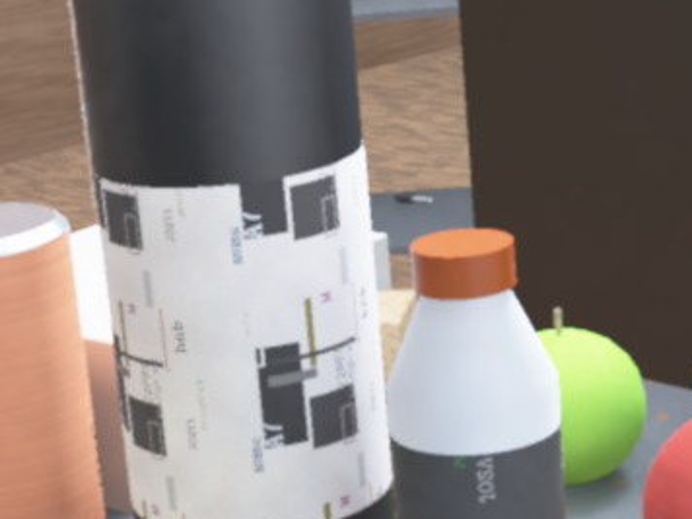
Depth of pixel (148, 300) from the viewer? Tell me briefly.
729 mm or so.
In terms of depth, which comes first from the camera: pixel (597, 16) or pixel (294, 109)? Answer in a sentence.
The closer one is pixel (294, 109).
If you measured from the camera, would pixel (667, 343) or pixel (220, 518) be closer? Answer in a sentence.
Pixel (220, 518) is nearer.
distance camera pixel (675, 399)
Tell me briefly.
Around 951 mm.
